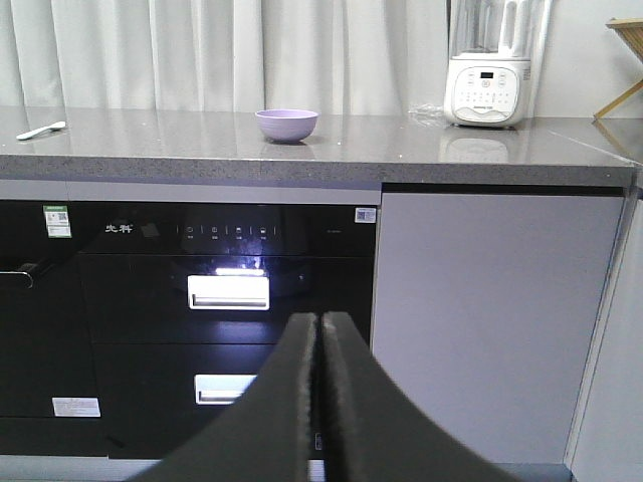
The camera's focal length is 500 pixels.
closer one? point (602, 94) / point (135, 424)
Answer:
When point (602, 94) and point (135, 424) are compared by distance to the camera, the closer is point (135, 424).
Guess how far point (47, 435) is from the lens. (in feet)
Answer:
The camera's distance to point (47, 435) comes out to 4 feet.
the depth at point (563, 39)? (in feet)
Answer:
In camera coordinates, point (563, 39) has a depth of 5 feet.
